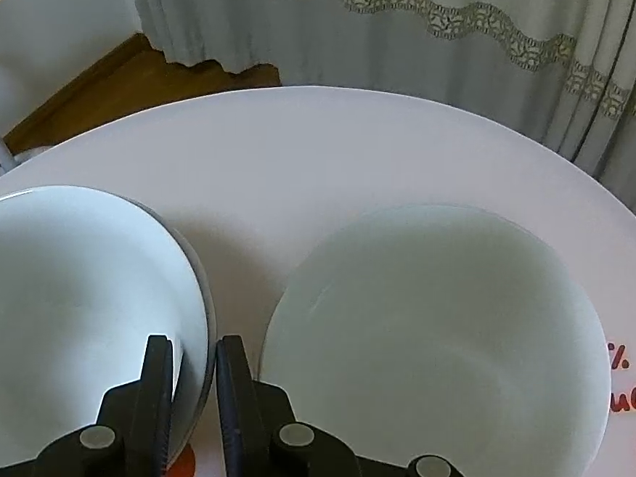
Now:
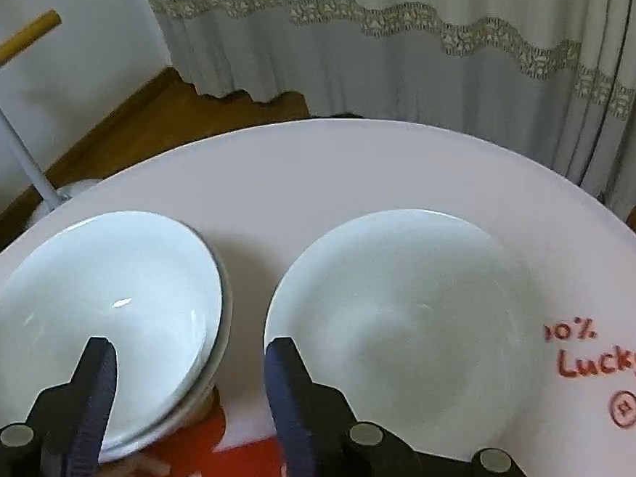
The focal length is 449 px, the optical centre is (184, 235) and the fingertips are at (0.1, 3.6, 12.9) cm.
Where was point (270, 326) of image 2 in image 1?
[272, 337]
